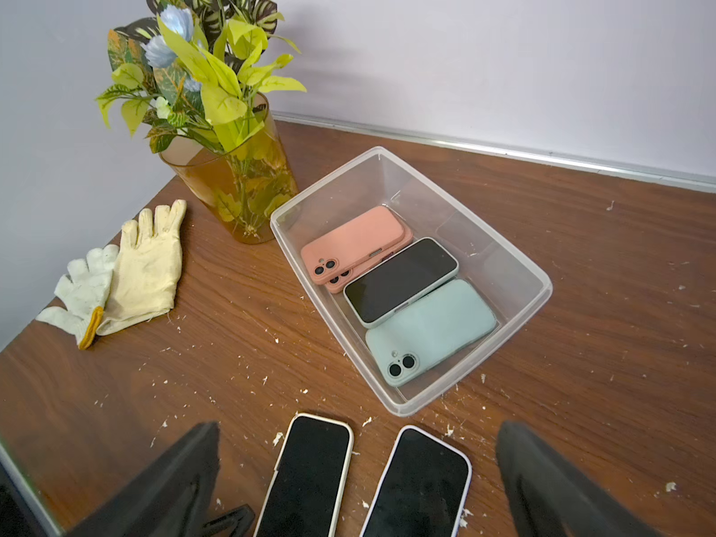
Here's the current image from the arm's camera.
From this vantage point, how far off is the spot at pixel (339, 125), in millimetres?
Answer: It's about 650 mm away.
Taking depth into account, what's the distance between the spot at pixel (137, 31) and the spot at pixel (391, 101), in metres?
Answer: I'd say 0.395 m.
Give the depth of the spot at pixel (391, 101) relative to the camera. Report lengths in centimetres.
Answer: Somewhere near 55.4 cm.
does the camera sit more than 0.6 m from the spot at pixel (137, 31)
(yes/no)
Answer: No
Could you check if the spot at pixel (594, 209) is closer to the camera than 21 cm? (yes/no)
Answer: No
